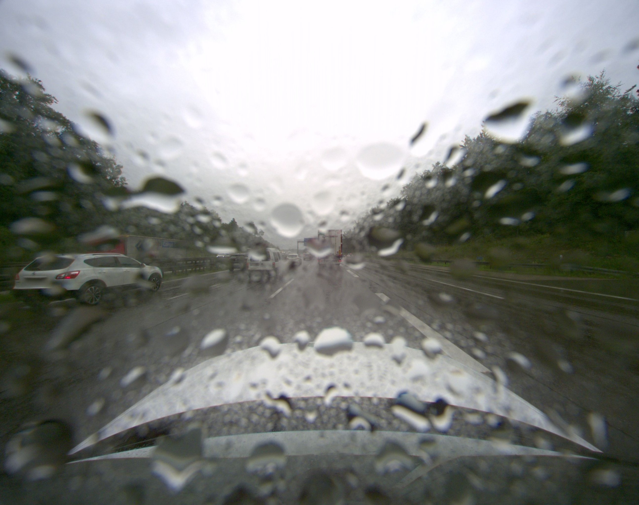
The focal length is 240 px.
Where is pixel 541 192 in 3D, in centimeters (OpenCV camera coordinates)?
(2281, -607, 2505)

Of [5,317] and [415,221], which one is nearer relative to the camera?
[5,317]

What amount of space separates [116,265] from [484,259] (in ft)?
87.8

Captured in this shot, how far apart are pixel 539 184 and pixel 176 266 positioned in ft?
113

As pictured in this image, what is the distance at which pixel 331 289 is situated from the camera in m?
25.3

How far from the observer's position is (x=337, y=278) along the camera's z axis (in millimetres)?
25424

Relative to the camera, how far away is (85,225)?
43.3m

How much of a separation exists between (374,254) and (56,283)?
7393 centimetres

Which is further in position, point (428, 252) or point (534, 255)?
point (428, 252)

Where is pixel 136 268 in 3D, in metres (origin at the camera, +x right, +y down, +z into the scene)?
(-7.02, 0.63, 8.94)

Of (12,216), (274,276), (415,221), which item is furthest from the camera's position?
(415,221)

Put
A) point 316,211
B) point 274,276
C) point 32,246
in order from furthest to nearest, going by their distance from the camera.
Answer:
point 32,246 → point 316,211 → point 274,276

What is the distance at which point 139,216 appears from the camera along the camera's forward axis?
221 feet

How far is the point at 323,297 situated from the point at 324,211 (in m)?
8.82

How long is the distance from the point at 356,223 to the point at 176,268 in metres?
16.6

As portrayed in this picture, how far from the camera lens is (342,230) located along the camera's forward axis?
83.3 feet

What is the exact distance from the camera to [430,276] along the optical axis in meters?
14.7

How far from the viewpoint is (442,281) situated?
40.5 feet

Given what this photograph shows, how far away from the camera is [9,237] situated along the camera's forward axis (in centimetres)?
2934

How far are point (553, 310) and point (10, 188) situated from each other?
51.9 meters

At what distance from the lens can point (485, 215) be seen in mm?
30645

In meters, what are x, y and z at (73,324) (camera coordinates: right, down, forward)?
(-7.01, 2.02, 6.70)

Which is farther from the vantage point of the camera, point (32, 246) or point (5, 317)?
point (32, 246)
